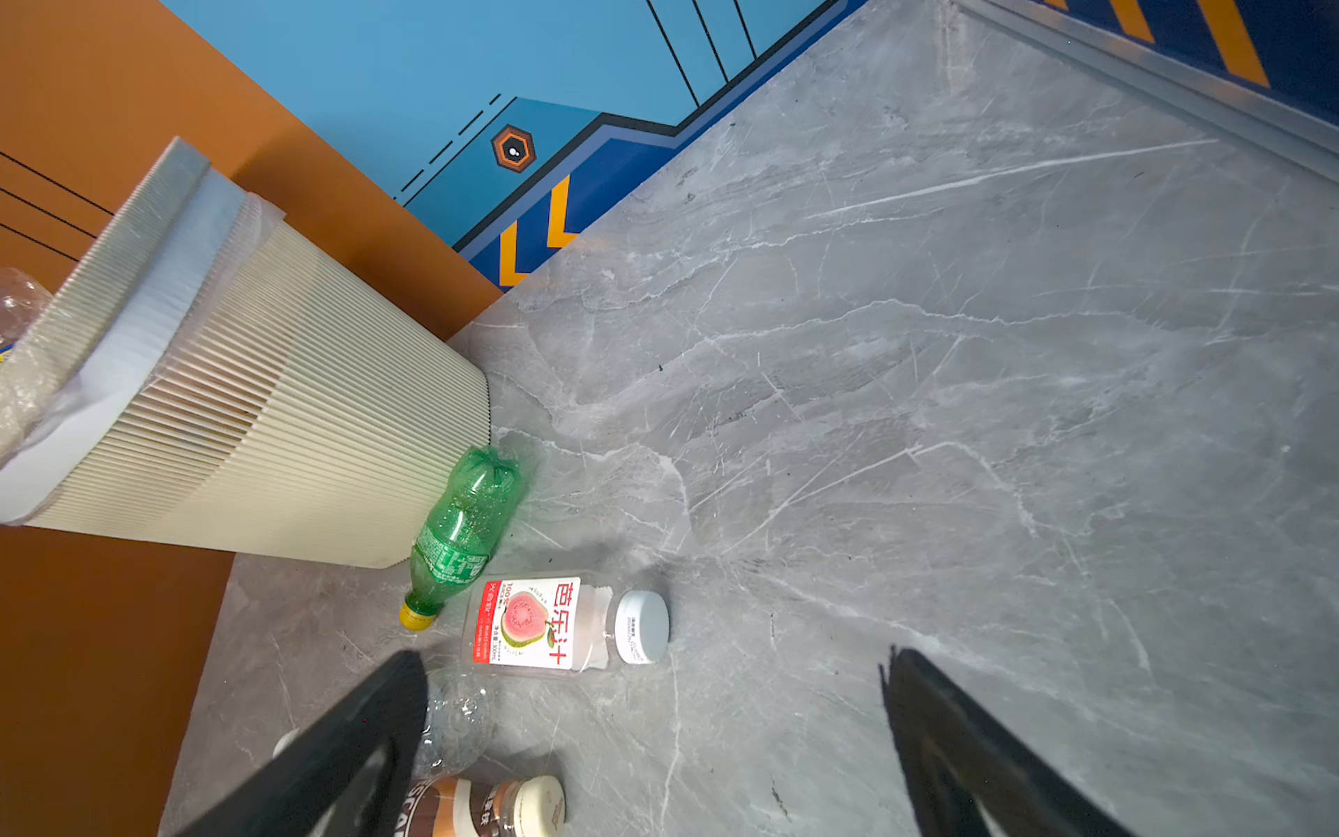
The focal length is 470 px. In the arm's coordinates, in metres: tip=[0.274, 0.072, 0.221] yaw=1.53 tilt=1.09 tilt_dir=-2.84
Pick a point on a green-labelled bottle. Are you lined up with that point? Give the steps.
Green-labelled bottle: at (457, 542)
Where the gripper would land, going straight down: (860, 685)
Gap right in the picture ~ -0.290 m
Gap up in the picture ~ 0.102 m
Picture right, in the arm's axes = (cos(yaw), sin(yaw)) = (cos(1.53), sin(1.53)) = (0.041, 0.999)
Picture up, in the arm's axes = (-sin(yaw), cos(yaw)) = (-0.999, 0.041)
Move = gap right * picture right + gap up * picture up = -0.290 * (0.041, 0.999) + 0.102 * (-0.999, 0.041) = (-0.114, -0.286) m
Goal = tip + move = (0.274, 0.072) + (-0.114, -0.286) = (0.160, -0.214) m
Length of the move = sqrt((-0.114)**2 + (-0.286)**2) = 0.308 m
Lined up (within 0.02 m)? 0.308 >= 0.02, so no
